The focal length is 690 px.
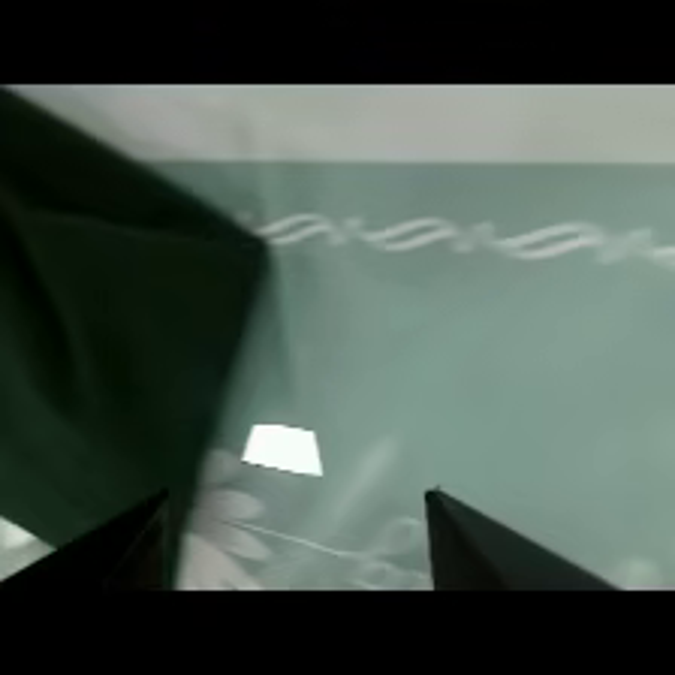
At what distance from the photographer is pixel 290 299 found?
0.712 ft

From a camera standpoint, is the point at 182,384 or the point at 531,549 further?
the point at 182,384

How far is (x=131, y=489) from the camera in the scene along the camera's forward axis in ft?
1.007

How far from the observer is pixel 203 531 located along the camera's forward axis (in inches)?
11.60

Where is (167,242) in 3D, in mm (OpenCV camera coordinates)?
(-43, -45, 234)

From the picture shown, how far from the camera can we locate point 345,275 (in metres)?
0.204

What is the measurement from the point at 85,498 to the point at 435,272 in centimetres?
20.6

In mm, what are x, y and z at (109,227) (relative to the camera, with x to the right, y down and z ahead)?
(-64, -52, 243)

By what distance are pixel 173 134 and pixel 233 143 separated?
21mm

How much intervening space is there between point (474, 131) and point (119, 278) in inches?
5.44

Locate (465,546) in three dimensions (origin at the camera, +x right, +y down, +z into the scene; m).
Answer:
(0.041, 0.041, 0.164)

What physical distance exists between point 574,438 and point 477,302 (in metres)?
0.047

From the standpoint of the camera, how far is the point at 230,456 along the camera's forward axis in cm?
26.5

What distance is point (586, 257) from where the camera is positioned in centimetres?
17.3

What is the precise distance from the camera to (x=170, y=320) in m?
0.249

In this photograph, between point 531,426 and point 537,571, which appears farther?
point 531,426

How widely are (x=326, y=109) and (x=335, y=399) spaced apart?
0.293 ft

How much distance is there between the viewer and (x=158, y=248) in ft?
0.778

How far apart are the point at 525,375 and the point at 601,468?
3.3 cm

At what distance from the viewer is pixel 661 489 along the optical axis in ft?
0.612
